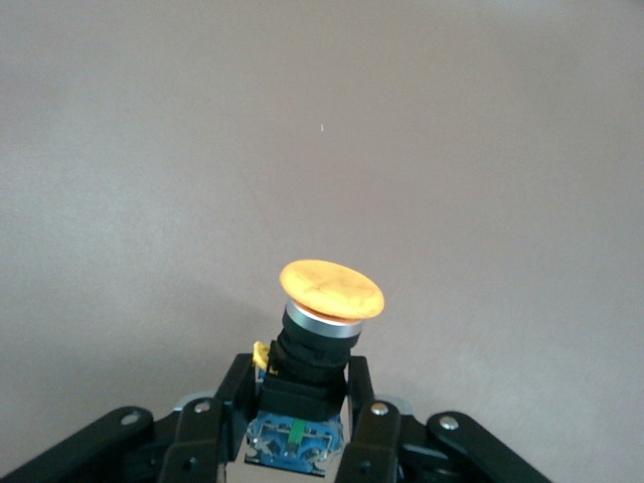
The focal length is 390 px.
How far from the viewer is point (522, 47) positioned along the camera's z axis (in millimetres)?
350

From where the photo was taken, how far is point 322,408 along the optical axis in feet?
0.443

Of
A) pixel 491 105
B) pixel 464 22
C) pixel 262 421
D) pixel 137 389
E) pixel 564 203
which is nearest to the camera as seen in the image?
pixel 262 421

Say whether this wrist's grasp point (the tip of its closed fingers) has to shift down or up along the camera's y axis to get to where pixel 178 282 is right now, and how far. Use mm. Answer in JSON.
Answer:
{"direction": "up", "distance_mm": 36}

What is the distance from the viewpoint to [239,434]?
0.440 ft

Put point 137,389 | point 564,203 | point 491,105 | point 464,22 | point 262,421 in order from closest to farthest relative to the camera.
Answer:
point 262,421 < point 137,389 < point 564,203 < point 491,105 < point 464,22

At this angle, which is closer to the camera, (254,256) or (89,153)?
(254,256)

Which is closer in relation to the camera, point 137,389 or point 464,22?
point 137,389

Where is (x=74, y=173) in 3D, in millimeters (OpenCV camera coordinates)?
(-198, -57, 306)

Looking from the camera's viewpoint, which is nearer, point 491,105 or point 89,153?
point 89,153

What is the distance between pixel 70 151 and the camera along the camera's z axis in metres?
0.311

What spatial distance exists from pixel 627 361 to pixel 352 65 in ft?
1.027

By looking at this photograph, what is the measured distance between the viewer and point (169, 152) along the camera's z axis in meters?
0.313

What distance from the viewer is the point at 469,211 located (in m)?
0.304

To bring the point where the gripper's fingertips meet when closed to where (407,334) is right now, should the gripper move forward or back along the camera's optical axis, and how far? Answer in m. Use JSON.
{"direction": "forward", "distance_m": 0.111}

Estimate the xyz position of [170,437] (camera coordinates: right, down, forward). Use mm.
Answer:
(-44, 54, 109)

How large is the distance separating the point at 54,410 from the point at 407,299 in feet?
0.819

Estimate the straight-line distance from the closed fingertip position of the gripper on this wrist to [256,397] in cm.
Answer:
2.0

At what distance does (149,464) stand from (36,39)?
1.302 feet

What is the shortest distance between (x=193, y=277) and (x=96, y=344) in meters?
0.079

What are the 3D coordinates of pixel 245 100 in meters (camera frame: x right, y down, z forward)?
(-0.068, -0.123, 0.328)

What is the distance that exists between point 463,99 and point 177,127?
0.795 feet

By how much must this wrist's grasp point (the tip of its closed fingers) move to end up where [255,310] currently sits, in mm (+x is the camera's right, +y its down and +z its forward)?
(-40, -16, 113)

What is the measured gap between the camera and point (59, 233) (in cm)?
29.1

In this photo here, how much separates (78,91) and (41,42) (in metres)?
0.064

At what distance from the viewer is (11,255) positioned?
286 mm

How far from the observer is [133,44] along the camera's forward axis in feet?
1.125
